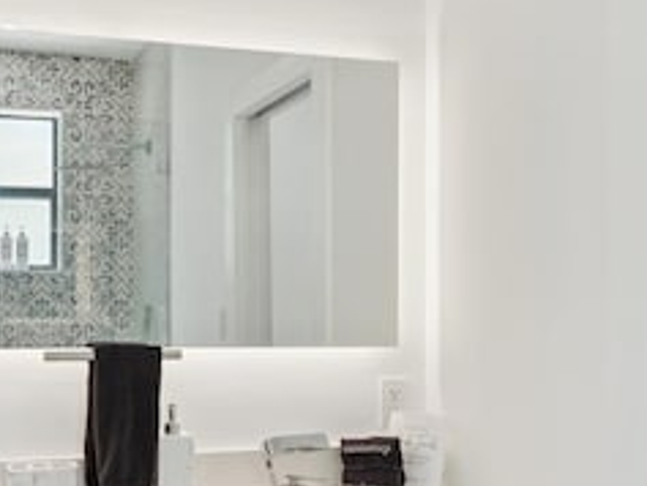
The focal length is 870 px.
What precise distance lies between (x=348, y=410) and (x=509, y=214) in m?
0.61

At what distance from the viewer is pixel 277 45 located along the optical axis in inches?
88.2

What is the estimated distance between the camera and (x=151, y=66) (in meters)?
2.06

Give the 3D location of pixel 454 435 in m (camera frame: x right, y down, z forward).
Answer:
(0.30, 0.47, 2.20)

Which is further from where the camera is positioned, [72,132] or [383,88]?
[383,88]

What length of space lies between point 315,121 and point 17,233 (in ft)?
2.60

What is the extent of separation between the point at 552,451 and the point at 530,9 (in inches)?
35.6

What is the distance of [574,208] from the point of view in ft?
6.02

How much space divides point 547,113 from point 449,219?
43 centimetres

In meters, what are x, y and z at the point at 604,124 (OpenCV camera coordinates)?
(0.49, -0.21, 1.77)

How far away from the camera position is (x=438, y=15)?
2392mm

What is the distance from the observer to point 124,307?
6.45ft

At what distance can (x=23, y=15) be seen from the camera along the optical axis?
76.7 inches

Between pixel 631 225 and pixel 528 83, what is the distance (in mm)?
435

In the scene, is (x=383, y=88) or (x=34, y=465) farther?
(x=383, y=88)

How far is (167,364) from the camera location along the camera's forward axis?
79.8 inches

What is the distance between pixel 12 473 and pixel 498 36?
1.43m

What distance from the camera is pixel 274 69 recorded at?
2.20 m

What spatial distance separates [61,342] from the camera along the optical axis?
189cm

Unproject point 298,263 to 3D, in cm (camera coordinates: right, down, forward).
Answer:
(-7, 5, 217)
